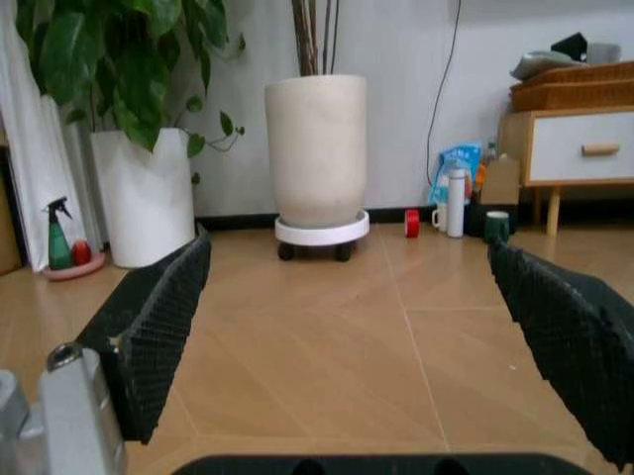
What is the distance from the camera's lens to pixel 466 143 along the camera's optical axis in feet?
5.176

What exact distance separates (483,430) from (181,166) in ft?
4.172

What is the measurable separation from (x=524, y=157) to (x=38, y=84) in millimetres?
1919

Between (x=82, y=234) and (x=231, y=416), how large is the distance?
119.0 cm

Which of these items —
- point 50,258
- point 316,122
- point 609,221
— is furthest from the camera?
point 609,221

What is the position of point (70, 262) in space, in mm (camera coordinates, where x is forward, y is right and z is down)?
(1297, -987, 64)

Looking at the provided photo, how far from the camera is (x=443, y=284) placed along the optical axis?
99.9 cm

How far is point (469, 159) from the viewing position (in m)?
1.466

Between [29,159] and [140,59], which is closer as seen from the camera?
[140,59]

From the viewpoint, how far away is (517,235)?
4.508ft

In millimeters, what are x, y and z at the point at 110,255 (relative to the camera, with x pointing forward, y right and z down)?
(1488, -945, 50)

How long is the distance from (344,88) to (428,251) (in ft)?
1.882

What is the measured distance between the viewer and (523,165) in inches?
51.01

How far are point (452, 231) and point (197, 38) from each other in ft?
4.190

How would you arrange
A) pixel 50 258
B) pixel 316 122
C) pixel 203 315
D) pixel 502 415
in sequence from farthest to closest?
pixel 50 258 → pixel 316 122 → pixel 203 315 → pixel 502 415

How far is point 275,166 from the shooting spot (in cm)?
122.8

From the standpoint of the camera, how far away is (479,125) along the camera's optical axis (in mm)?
1560

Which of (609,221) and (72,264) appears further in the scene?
(609,221)

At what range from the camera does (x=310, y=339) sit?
2.580 ft

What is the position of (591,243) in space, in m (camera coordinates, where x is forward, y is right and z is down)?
(1.224, 1.069, 0.006)

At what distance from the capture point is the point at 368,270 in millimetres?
1148

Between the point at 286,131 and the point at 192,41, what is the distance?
61.9 centimetres
